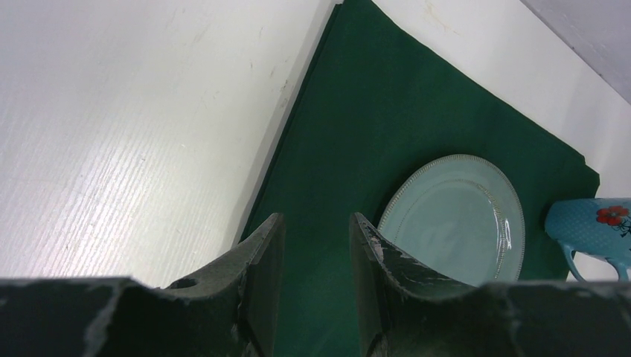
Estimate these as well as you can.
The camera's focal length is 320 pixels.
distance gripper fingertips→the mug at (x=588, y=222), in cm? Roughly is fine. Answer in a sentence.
The distance separating the mug at (x=588, y=222) from the fingertips is 40cm.
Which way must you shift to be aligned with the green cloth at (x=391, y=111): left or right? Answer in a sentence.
Compared with the jaws, the green cloth at (x=391, y=111) is off to the right.
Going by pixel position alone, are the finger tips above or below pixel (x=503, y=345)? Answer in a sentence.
The finger tips appear above pixel (x=503, y=345) in the image.
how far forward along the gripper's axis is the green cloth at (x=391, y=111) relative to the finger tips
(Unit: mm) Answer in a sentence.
Along the tool axis, the green cloth at (x=391, y=111) sits beyond the tool tip by 184mm.
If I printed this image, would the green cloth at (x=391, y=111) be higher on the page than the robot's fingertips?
Yes.
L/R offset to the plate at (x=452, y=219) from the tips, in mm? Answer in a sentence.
Lining my fingers up with the plate at (x=452, y=219) takes a sideways move of 154mm to the right.
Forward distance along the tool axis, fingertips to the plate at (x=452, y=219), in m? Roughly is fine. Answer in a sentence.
In the pointing direction, the distance still to close between the jaws and the plate at (x=452, y=219) is 0.12m.
